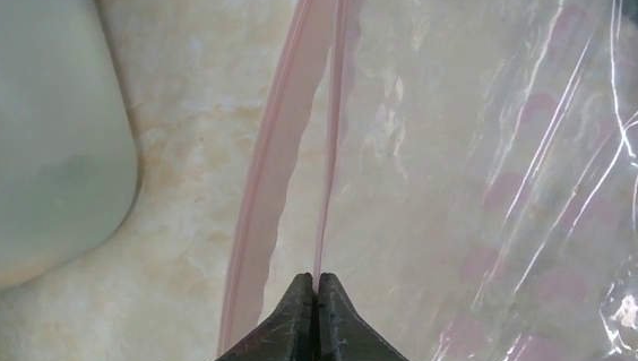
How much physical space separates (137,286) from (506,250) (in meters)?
0.264

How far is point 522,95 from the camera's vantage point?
0.288 meters

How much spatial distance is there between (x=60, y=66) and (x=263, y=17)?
0.139 metres

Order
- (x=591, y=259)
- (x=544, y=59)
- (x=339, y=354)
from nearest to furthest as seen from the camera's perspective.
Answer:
(x=339, y=354), (x=591, y=259), (x=544, y=59)

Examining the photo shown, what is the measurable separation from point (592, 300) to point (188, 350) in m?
0.265

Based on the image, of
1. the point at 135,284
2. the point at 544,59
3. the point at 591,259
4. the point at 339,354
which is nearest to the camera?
the point at 339,354

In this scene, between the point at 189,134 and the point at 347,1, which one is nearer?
the point at 347,1

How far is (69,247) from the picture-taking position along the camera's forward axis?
0.339 metres

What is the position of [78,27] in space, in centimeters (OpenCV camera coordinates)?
(-16.9, -10.7, 35.5)

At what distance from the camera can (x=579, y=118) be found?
27.4cm

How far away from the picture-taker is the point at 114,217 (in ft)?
1.184

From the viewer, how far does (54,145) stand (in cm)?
29.3

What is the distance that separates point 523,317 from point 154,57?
324 mm

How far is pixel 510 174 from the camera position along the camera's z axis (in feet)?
0.931

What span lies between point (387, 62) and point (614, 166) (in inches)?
5.80

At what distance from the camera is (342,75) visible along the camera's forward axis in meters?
0.330

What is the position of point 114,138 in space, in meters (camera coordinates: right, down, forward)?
(-0.146, -0.029, 0.356)

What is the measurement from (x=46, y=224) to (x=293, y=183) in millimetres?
155

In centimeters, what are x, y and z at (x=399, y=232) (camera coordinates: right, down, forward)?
(5.0, 3.3, 30.3)

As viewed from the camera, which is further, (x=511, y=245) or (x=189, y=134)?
(x=189, y=134)

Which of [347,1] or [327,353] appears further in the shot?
[347,1]

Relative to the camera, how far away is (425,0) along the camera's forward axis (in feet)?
1.041

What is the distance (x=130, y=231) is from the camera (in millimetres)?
377
